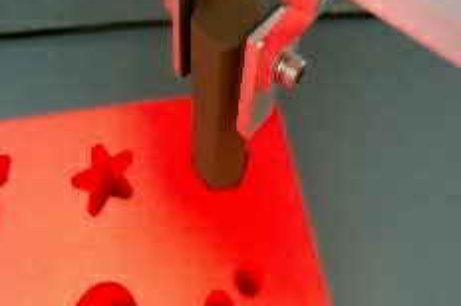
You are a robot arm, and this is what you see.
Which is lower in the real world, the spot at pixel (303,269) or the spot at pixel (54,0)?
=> the spot at pixel (54,0)
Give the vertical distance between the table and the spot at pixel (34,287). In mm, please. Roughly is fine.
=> 49mm
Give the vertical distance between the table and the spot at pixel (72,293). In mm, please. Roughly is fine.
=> 49mm
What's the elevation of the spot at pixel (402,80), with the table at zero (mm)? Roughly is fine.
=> 0mm
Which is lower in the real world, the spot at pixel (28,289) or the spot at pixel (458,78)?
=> the spot at pixel (458,78)
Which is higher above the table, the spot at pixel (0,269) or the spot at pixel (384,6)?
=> the spot at pixel (384,6)
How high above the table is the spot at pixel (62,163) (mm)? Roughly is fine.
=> 49mm
